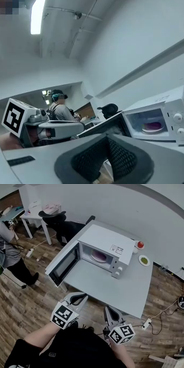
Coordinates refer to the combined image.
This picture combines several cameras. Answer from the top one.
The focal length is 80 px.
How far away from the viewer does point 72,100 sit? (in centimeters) Around 469.1 cm
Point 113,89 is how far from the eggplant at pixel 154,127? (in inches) Around 69.1 in
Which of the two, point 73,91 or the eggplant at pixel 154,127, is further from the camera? Point 73,91
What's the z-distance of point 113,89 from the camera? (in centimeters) Around 212.2 cm
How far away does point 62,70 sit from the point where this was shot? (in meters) Around 2.684 m
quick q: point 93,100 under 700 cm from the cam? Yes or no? Yes
